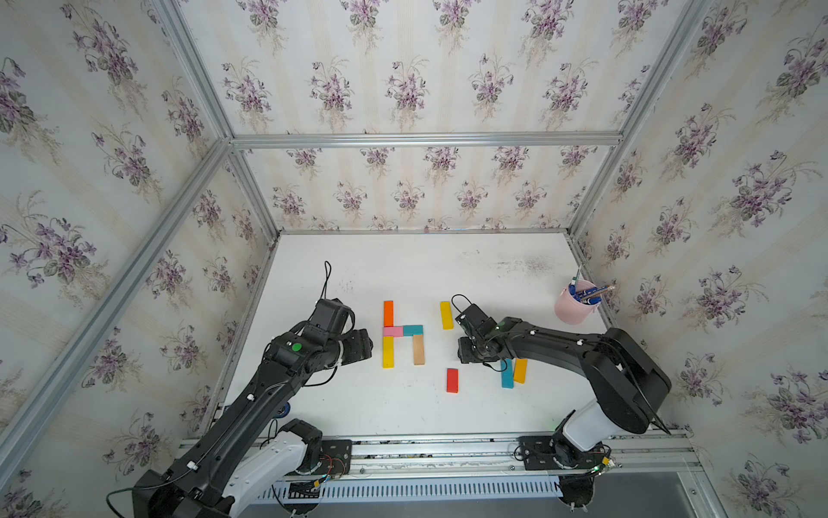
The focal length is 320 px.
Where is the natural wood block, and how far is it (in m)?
(419, 344), 0.925 m
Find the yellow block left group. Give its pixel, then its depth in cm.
(388, 342), 93.3 cm
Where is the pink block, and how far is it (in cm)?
(387, 330), 96.8 cm
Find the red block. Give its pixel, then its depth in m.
(452, 374), 0.869 m
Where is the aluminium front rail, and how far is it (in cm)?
(636, 452), 77.2 cm
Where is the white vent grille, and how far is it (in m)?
(271, 491), 0.702 m
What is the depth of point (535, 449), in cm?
75.3
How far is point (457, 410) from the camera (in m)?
0.830
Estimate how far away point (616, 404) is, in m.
0.461
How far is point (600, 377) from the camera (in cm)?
45.6
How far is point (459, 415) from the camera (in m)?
0.818
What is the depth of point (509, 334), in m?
0.635
